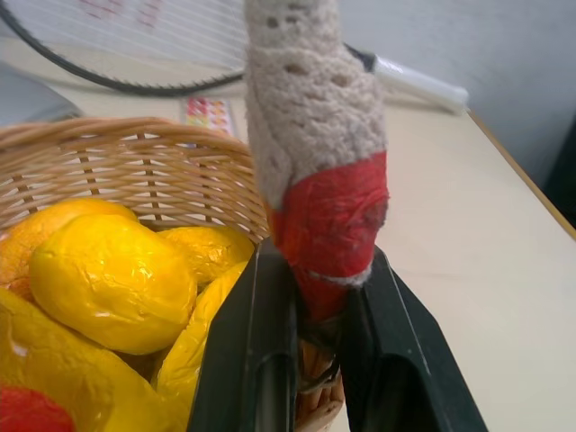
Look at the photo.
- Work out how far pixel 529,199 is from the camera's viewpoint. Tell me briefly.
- Pixel 529,199 has a depth from the camera of 41 cm.
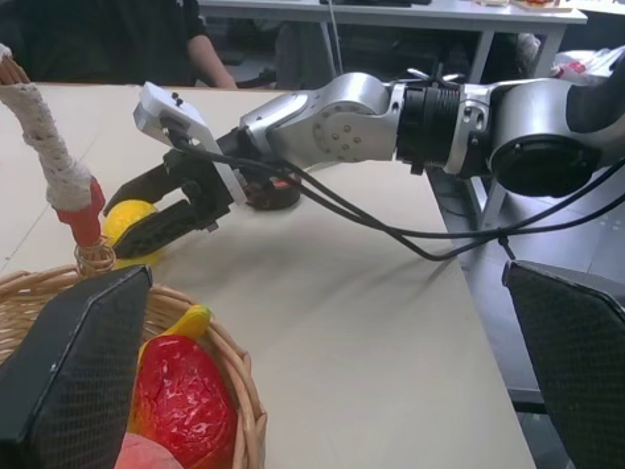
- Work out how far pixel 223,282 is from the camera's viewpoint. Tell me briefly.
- Pixel 223,282 has a depth from the camera of 42 cm.
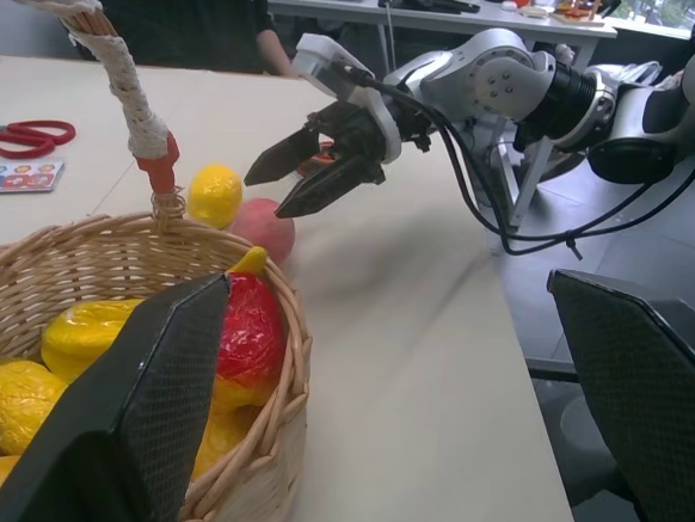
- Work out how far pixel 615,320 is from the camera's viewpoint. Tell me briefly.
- Pixel 615,320 has a depth from the camera of 8 cm.
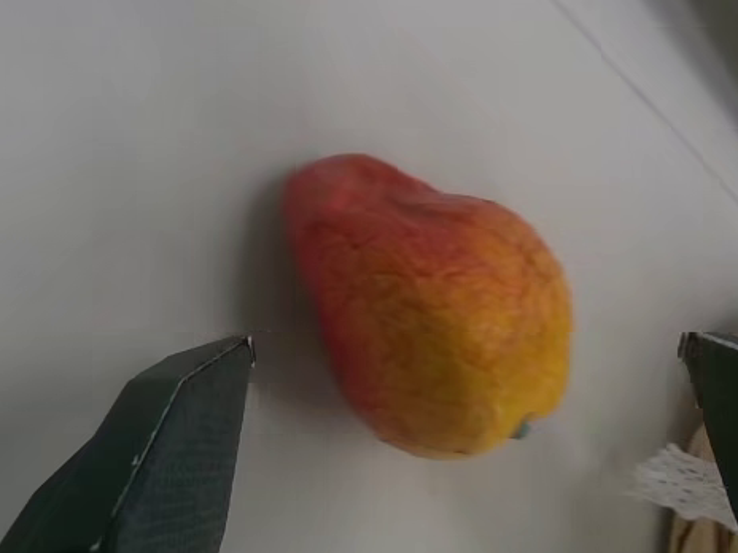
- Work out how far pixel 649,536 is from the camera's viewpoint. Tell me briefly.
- Pixel 649,536 has a depth from the camera of 19 cm.
